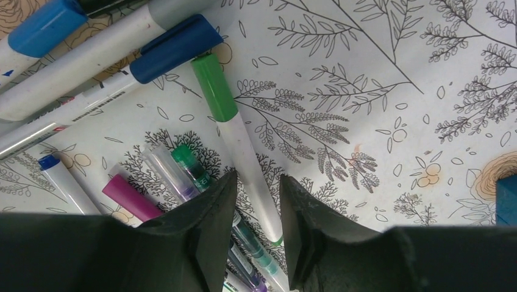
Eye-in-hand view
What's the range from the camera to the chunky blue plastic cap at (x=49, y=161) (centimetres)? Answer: 13.7 centimetres.
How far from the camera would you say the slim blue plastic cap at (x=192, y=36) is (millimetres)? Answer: 107 millimetres.
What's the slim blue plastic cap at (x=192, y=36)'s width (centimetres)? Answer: 1.4 centimetres.
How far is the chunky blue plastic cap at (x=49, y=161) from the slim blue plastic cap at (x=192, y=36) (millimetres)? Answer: 103 millimetres.
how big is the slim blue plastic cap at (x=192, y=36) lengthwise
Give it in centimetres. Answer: 4.0 centimetres.
